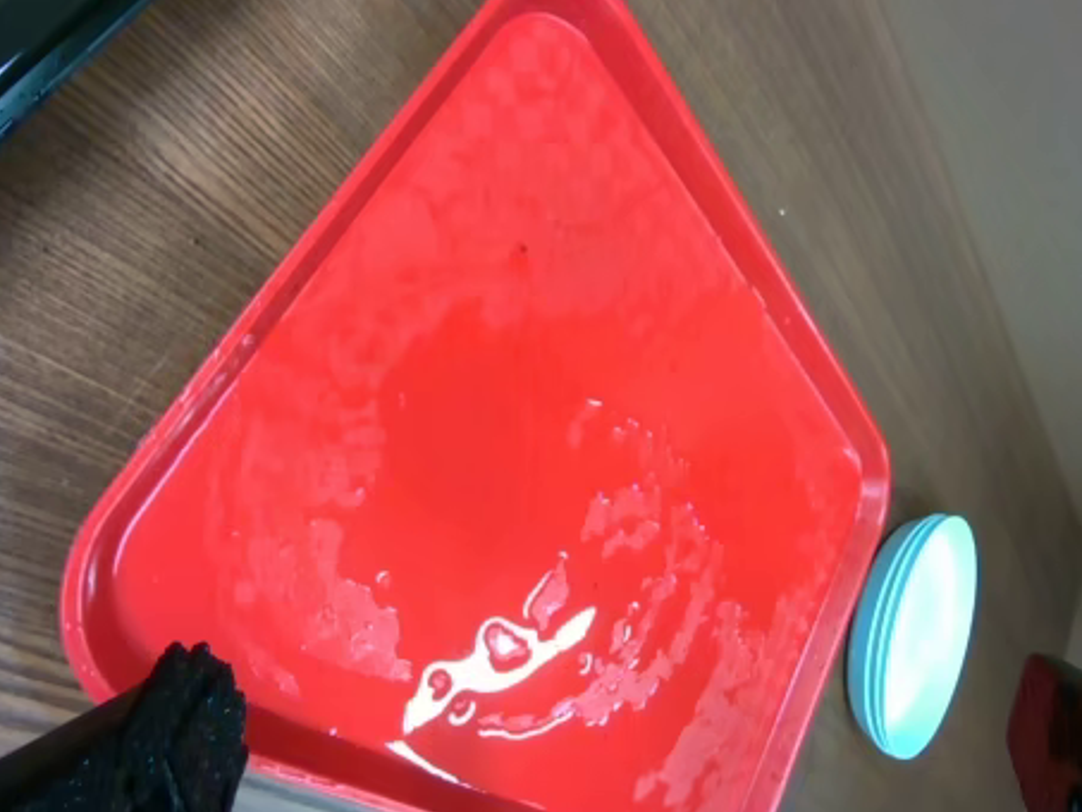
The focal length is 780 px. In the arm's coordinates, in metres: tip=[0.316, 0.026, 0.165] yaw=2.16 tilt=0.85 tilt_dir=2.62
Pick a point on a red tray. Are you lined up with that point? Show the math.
Red tray: pixel (498, 493)
Where the gripper would land if lowered straight down: (176, 488)
Offset right in the image: about 0.113 m
Offset up in the image: about -0.018 m
Image right, in the arm's axes = (cos(yaw), sin(yaw)) = (cos(2.16), sin(2.16)) = (-0.556, 0.831)
Image up, in the arm's axes = (-sin(yaw), cos(yaw)) = (-0.831, -0.556)
Move = offset right * image right + offset up * image up = 0.113 * (-0.556, 0.831) + (-0.018) * (-0.831, -0.556) = (-0.048, 0.104) m
New position = tip + move = (0.316, 0.026) + (-0.048, 0.104) = (0.268, 0.130) m
Distance to move = sqrt((-0.048)^2 + 0.104^2) = 0.115 m
Lined up (within 0.02 m)? 0.115 >= 0.02, so no
